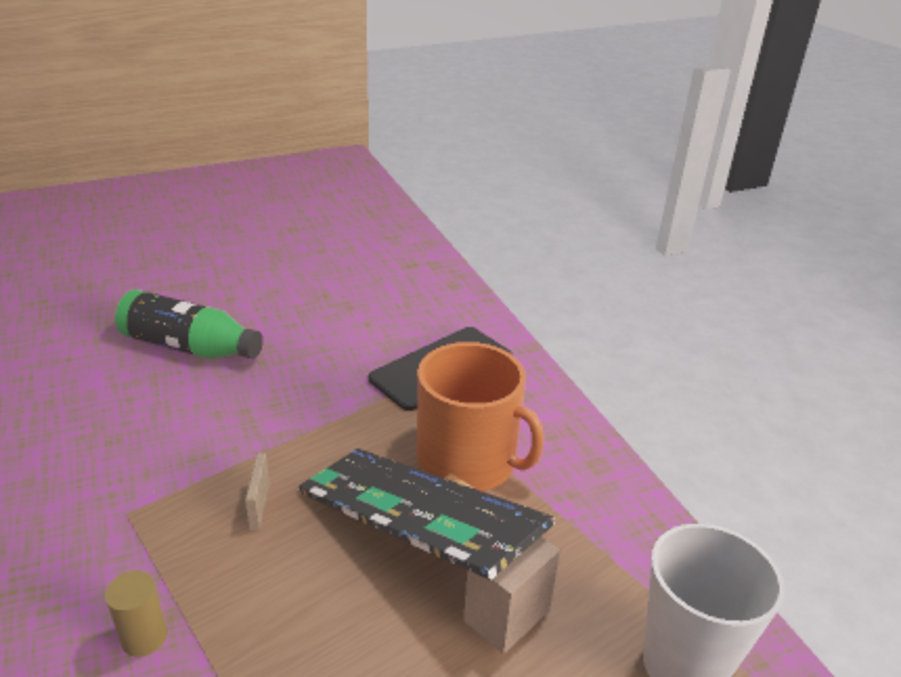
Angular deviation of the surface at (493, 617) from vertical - 0°
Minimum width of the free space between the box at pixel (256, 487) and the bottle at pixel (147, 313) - 6.5 inches
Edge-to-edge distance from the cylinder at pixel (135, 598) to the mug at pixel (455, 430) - 9.7 inches
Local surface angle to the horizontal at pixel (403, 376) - 0°
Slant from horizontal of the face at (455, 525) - 20°
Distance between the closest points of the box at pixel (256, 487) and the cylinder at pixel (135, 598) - 3.9 inches
